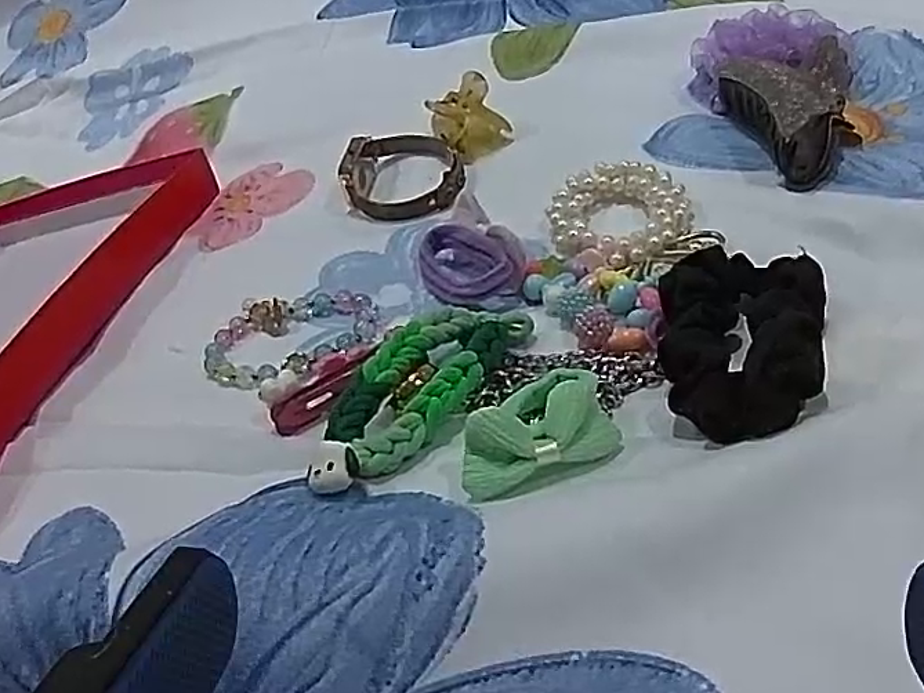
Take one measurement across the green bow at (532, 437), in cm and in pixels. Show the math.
Physical size: about 4.3 cm
Endpoints: (462, 469), (602, 407)
Size in pixels = sqrt((602 - 462)^2 + (469 - 407)^2) = 153 px
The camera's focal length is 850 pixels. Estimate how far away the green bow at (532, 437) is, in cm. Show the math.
Depth = focal length * physical size / size in pixels = 850 * 4.3 / 153 = 23.9 cm
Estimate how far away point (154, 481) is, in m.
0.261
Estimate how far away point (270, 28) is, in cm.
59.5
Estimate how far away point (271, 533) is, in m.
0.217
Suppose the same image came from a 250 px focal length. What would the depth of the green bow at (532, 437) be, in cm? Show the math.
Depth = focal length * physical size / size in pixels = 250 * 4.3 / 153 = 7.0 cm
